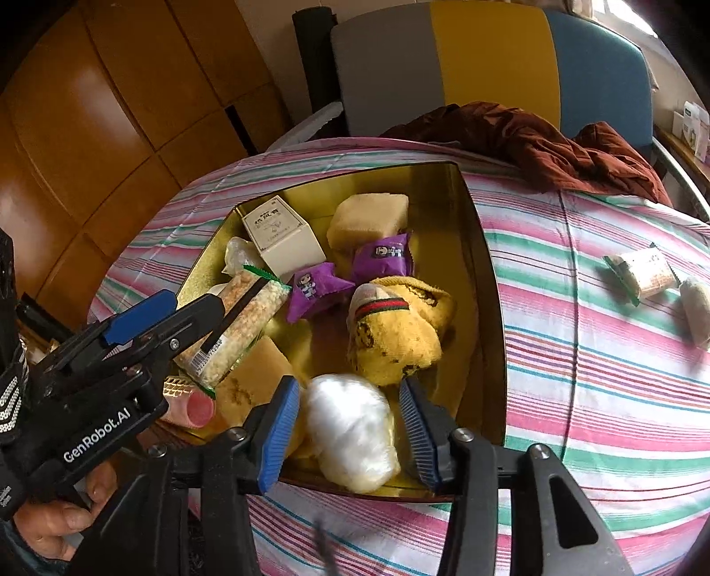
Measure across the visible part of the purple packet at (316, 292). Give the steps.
True size ~ 3.8 cm
Opposite edges: (305, 268), (324, 310)
Size in pixels = sqrt((324 - 305)**2 + (310 - 268)**2) = 46 px
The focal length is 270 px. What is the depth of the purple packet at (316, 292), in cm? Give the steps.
Depth = focal length * true size / size in pixels = 270 * 3.8 / 46 = 22.3 cm
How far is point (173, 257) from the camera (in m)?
0.42
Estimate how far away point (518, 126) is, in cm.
23.1
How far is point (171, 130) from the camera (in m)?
0.69
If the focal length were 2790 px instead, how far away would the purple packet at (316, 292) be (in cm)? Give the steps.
Depth = focal length * true size / size in pixels = 2790 * 3.8 / 46 = 230.5 cm
